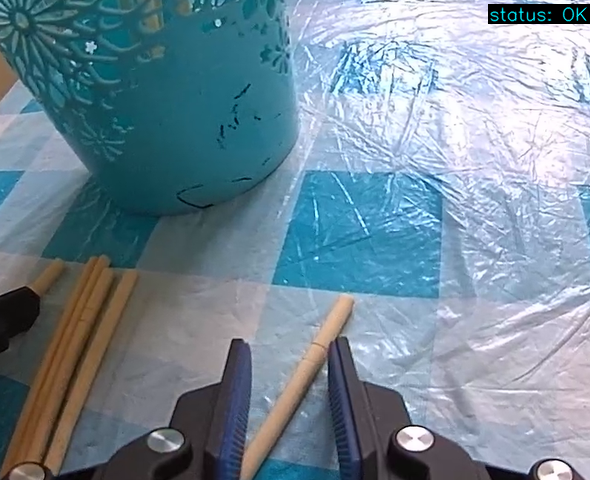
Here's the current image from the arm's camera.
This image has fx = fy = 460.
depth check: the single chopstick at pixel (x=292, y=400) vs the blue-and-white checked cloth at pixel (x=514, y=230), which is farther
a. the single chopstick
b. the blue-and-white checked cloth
b
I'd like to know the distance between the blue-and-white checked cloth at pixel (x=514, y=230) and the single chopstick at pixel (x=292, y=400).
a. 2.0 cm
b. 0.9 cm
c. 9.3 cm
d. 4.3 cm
c
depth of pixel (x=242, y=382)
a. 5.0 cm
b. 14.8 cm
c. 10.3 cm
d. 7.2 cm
c
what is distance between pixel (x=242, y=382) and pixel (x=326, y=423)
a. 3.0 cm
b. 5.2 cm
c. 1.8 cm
a
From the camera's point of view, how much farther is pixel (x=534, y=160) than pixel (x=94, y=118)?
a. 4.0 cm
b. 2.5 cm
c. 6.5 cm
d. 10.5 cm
b
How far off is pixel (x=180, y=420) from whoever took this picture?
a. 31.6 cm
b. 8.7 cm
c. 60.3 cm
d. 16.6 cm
b
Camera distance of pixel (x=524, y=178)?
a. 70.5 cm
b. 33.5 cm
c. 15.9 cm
c
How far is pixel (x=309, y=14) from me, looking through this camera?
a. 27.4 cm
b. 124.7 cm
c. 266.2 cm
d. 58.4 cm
a
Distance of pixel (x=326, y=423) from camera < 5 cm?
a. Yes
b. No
b
